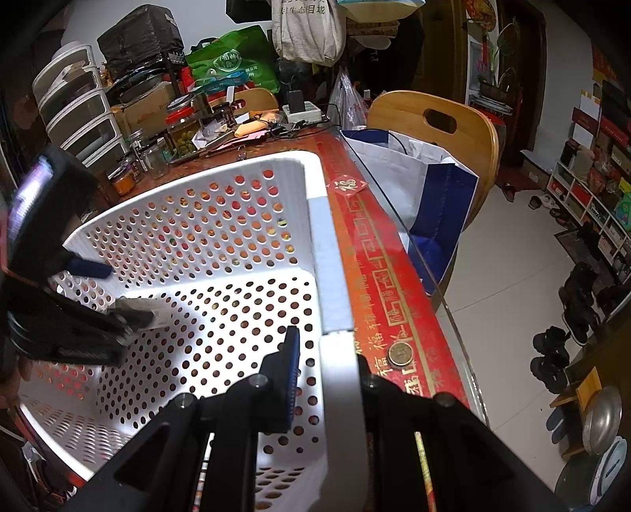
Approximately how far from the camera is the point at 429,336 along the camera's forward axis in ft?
0.662

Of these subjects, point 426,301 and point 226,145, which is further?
point 226,145

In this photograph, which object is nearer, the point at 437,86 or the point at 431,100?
the point at 431,100

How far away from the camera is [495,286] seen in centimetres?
107.4

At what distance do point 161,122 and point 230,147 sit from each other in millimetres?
669

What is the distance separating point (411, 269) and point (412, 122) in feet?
1.493

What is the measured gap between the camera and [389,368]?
18.9cm

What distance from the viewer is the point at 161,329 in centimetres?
22.6

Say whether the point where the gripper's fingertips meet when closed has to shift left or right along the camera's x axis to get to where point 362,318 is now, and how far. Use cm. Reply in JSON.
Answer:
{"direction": "right", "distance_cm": 4.5}

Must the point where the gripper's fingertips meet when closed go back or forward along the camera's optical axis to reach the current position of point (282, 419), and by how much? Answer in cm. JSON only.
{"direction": "back", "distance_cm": 5.6}

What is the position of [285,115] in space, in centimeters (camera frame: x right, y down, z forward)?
(-8.0, -44.2, 58.8)

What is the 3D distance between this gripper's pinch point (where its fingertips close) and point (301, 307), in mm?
90

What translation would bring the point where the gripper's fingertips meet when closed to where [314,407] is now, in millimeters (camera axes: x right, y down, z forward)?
(0, 69, 36)

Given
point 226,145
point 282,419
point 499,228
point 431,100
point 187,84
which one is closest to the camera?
point 282,419

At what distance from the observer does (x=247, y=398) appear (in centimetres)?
7.6

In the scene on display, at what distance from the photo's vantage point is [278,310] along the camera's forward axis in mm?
221

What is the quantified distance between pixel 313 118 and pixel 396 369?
0.651 meters

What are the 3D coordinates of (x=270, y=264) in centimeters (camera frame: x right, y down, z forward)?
(-4.1, -0.5, 23.2)

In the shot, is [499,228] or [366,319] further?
[499,228]

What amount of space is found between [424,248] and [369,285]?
14.15 inches

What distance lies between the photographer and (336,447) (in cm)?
6.1

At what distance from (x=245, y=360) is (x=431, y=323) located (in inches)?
6.96

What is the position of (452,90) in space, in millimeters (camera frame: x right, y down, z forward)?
(1197, -1552, 1392)

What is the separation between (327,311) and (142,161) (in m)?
0.826

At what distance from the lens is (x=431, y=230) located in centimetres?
51.2

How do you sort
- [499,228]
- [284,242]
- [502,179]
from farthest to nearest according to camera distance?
[502,179]
[499,228]
[284,242]

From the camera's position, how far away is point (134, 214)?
178 millimetres
